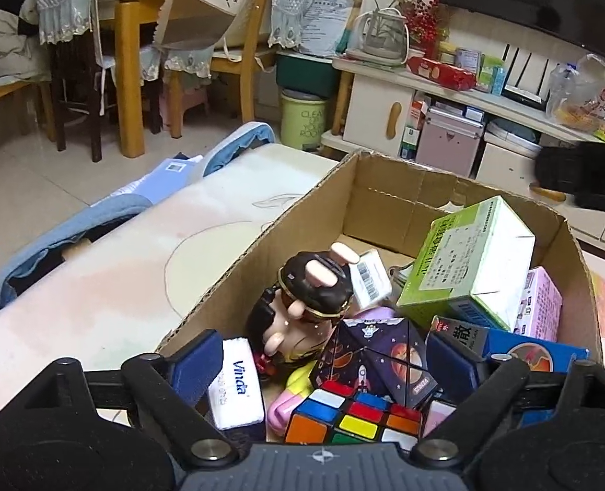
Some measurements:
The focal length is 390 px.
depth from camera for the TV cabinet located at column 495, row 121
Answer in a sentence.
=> Along the camera's viewing axis, the TV cabinet located at column 495, row 121 is 118.4 cm out.
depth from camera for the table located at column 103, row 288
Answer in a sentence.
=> Along the camera's viewing axis, the table located at column 103, row 288 is 32.4 cm out.
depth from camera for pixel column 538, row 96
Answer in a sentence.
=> Along the camera's viewing axis, pixel column 538, row 96 is 120.3 cm out.
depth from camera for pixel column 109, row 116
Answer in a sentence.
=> Along the camera's viewing axis, pixel column 109, row 116 is 155.5 cm out.
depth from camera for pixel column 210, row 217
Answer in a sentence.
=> Along the camera's viewing axis, pixel column 210, row 217 is 42.9 cm out.
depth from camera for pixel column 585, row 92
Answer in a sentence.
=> Along the camera's viewing axis, pixel column 585, row 92 is 95.7 cm out.
